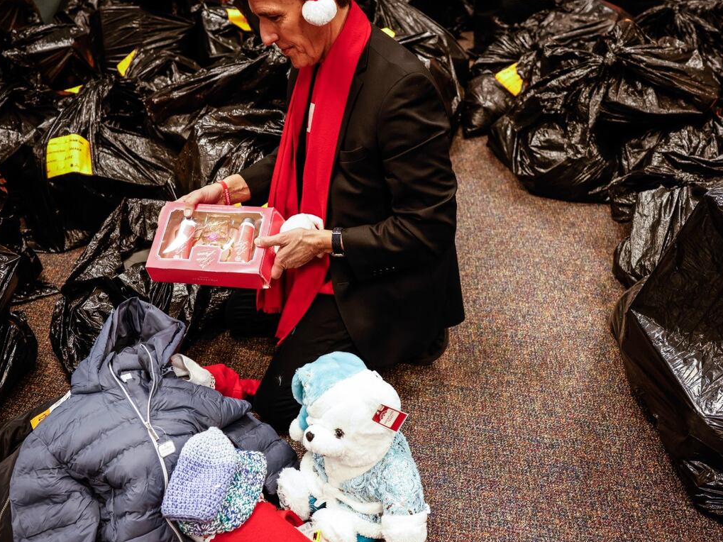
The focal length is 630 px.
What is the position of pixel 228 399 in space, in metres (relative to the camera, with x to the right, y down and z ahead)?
(-0.28, 0.28, 1.38)

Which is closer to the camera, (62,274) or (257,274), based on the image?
(257,274)

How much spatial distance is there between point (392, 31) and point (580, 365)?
1815mm

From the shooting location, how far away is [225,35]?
282cm

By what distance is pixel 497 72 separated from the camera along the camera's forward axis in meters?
2.92

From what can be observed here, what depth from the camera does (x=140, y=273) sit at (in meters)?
1.78

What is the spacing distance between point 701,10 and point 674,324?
1865 millimetres

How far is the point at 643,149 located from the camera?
227 cm

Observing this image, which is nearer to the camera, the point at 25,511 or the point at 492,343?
the point at 25,511

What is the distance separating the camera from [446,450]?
5.05 feet

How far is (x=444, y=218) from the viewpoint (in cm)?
140

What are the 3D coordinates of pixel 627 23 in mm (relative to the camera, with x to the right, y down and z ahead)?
(1104, -1025, 2517)

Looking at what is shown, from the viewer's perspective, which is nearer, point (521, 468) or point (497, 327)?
point (521, 468)

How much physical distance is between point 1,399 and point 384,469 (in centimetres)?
110

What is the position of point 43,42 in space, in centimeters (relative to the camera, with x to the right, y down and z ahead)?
(-132, -95, 275)

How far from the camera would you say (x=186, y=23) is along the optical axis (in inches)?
119

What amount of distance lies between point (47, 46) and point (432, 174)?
2.12 m

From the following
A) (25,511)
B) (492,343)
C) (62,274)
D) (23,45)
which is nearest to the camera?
(25,511)

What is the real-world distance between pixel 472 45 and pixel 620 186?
207 centimetres

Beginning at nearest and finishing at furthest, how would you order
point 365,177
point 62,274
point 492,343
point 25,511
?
point 25,511, point 365,177, point 492,343, point 62,274

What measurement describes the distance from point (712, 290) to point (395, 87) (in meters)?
0.82

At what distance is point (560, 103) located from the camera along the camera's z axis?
2339mm

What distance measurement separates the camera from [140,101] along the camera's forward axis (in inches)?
93.3
